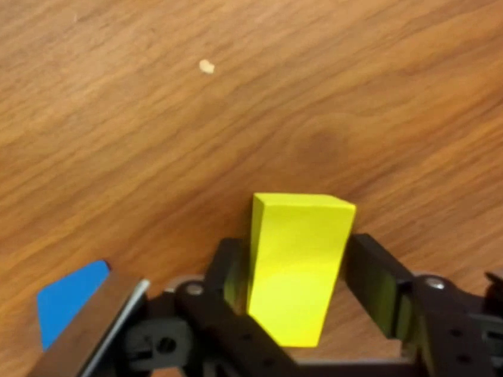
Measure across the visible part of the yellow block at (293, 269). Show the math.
Real size ≈ 3.0 cm
Edges: (250, 267), (338, 273)
Apparent size = √((338 - 250)² + (273 - 267)²) = 88 px
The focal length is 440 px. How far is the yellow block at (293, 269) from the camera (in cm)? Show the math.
Depth = focal length · real size / apparent size = 440 · 3.0 / 88 = 15.0 cm
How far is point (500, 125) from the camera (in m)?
0.164
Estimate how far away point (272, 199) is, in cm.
14.8
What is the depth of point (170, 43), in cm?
15.0
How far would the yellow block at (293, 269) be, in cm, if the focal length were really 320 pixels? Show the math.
Depth = focal length · real size / apparent size = 320 · 3.0 / 88 = 10.9 cm
